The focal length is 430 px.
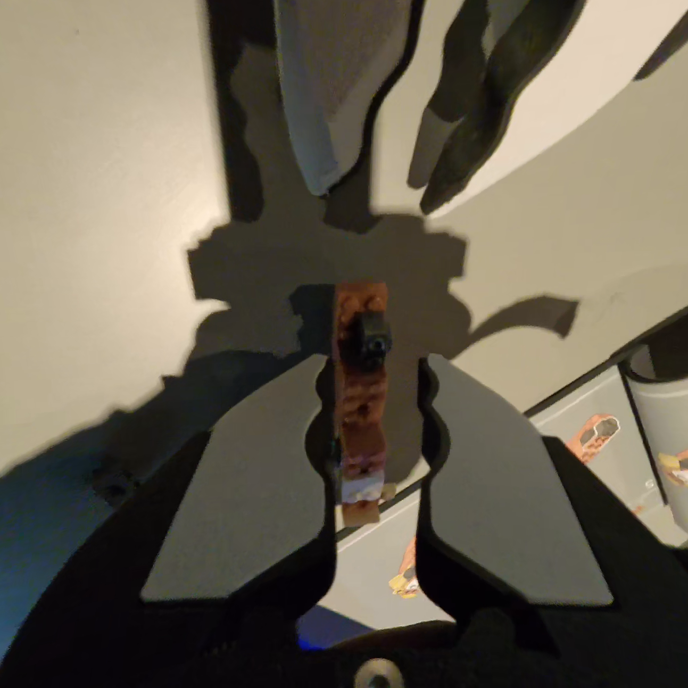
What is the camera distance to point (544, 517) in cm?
7.0

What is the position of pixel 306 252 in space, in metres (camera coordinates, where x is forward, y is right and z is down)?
(0.159, -0.012, -0.031)

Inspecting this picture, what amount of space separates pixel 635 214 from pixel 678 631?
0.166m

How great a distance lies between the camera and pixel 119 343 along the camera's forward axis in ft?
0.533

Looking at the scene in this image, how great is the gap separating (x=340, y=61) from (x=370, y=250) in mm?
78

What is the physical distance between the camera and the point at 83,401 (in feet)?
0.554

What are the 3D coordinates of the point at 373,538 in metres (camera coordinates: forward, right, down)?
(0.216, 0.017, 0.104)

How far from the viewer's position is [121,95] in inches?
5.35

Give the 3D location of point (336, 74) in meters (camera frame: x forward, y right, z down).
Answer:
(0.088, -0.001, -0.050)

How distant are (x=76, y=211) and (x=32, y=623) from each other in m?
0.123

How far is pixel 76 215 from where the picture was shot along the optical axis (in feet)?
0.478

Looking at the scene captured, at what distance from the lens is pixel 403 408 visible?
0.628ft

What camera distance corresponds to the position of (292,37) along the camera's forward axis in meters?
0.085

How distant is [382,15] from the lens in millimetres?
81

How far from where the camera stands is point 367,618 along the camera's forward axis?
0.246 m
